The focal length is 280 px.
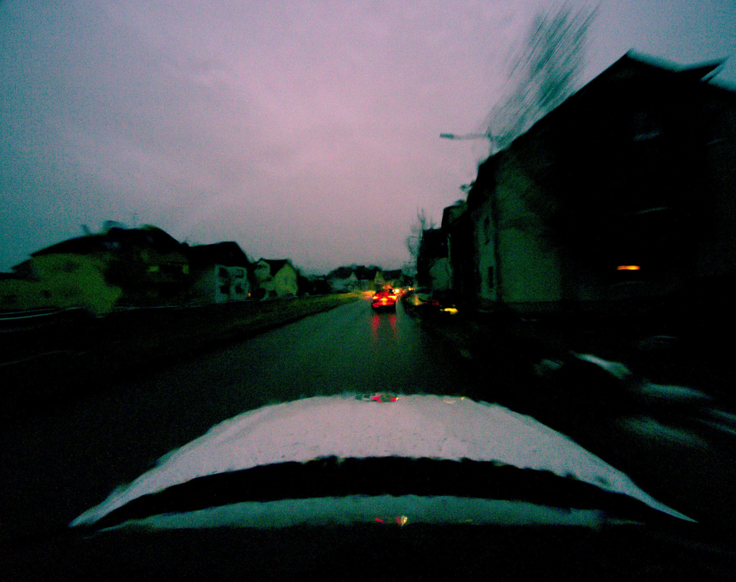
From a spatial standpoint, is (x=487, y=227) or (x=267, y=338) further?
(x=487, y=227)

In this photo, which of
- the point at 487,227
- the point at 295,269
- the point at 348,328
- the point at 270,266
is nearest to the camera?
the point at 348,328

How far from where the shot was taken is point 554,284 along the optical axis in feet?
40.5

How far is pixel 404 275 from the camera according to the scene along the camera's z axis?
144ft

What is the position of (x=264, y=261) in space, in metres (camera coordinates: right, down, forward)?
(-23.01, -5.81, 58.40)

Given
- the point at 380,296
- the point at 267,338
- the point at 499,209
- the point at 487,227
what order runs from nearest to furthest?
the point at 499,209 → the point at 267,338 → the point at 487,227 → the point at 380,296

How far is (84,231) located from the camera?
32.7 metres

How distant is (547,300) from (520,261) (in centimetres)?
205

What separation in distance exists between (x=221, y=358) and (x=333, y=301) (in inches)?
878

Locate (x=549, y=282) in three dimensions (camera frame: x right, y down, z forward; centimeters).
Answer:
(791, -29, 1235)

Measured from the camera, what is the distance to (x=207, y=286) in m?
41.3

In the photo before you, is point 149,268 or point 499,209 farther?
point 149,268

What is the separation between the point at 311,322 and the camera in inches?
526

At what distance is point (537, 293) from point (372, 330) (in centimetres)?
786

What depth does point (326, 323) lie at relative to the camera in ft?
42.0

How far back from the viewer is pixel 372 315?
16346mm

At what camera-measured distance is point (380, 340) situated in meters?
8.48

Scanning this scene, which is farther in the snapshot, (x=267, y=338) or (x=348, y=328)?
(x=348, y=328)

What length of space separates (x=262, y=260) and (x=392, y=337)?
183ft

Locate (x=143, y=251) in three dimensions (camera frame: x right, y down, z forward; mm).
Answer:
(-25723, -4160, 30843)

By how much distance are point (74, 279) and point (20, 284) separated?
857 cm

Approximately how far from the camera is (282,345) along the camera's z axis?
768 centimetres

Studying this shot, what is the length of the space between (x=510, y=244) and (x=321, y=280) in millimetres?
52305
